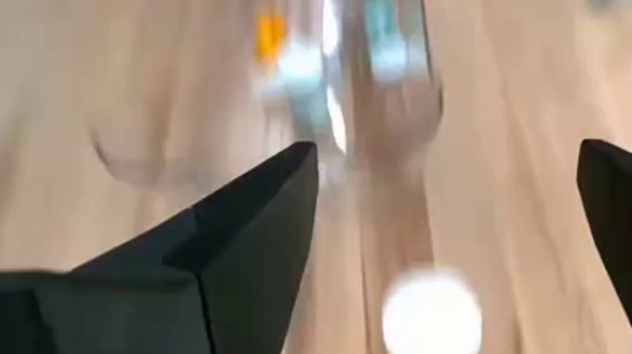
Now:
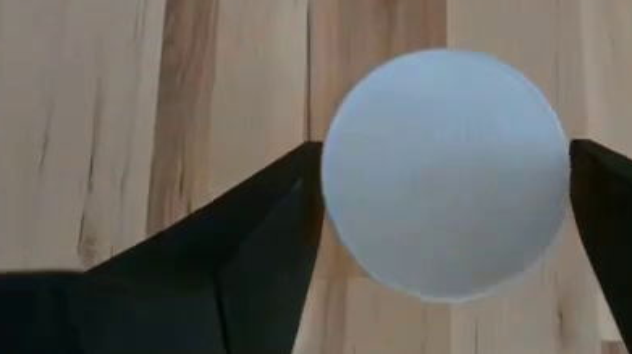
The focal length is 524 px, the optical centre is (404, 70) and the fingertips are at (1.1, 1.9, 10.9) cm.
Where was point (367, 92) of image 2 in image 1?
[398, 297]
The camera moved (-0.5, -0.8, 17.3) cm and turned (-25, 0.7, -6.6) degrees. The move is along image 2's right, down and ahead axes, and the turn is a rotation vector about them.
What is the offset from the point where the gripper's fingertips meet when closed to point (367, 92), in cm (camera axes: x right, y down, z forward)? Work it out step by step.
In image 1: (398, 297)
Lens distortion: small, but the point shifts too little to triangulate reliably
Depth ≈ 9.7 cm
Right of the camera = (x − centre x) × depth / focal length = (367 − 404) × 9.7 / 524 = -0.7 cm
Down from the camera = (y − centre y) × depth / focal length = (92 − 70) × 9.7 / 524 = 0.4 cm
Offset = (right, down, depth) − fingertips = (-0.7, 0.4, 9.7) − (1.1, 1.9, 10.9) = (-1.8, -1.5, -1.2) cm
Between the fingers? maybe
